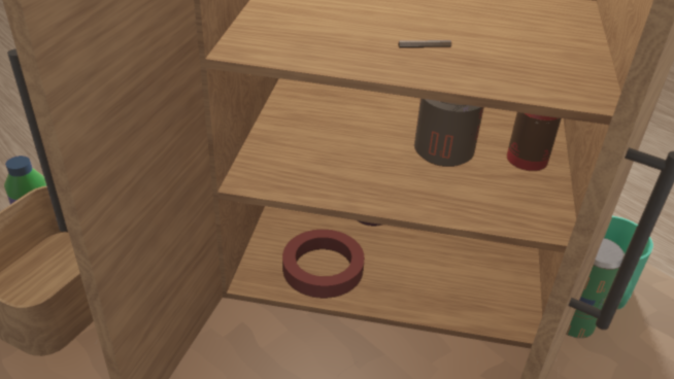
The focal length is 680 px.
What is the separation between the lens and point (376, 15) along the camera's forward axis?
2.552 ft

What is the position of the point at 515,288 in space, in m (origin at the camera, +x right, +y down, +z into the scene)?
(0.243, 0.135, 0.905)

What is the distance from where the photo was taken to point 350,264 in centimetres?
89.6

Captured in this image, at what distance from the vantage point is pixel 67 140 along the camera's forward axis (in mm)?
509

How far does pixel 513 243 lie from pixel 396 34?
0.26 metres

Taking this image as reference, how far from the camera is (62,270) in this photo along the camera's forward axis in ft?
2.99

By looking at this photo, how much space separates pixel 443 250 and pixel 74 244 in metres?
0.54

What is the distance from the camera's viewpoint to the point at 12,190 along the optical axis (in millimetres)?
918

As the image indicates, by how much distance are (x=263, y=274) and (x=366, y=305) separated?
0.15m

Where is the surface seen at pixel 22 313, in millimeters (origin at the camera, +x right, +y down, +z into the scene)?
(-347, 137, 758)

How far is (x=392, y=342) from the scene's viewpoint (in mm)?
837

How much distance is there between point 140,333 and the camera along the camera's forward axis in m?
0.69

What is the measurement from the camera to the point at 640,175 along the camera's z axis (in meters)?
2.49

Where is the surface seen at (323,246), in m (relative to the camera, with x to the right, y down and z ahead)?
(-0.019, 0.080, 0.947)

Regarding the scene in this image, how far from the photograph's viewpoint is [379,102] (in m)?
0.95

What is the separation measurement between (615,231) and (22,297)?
31.23 inches
